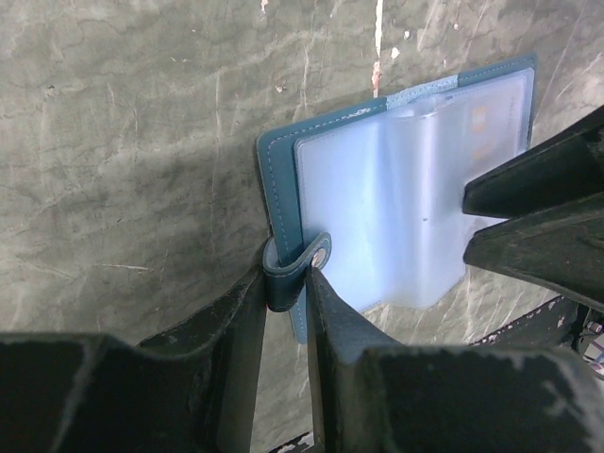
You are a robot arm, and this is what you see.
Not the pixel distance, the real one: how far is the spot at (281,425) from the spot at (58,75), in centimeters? Measured point to point, the spot at (281,425) and the spot at (58,75) are 18.4 cm apart.
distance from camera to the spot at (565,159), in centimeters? In camera coordinates, the spot at (565,159) has a depth of 13.9 cm.
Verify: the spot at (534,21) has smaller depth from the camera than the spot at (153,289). no
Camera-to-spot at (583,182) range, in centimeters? The spot at (583,182) sits 14.2 cm from the camera.
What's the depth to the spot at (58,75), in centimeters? The estimated depth of the spot at (58,75) from the camera is 9.8 cm.
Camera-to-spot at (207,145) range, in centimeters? Looking through the camera, the spot at (207,145) is about 12.4 cm away.
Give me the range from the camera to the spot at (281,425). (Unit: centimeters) Looking through the camera, the spot at (281,425) is about 19.6 cm away.
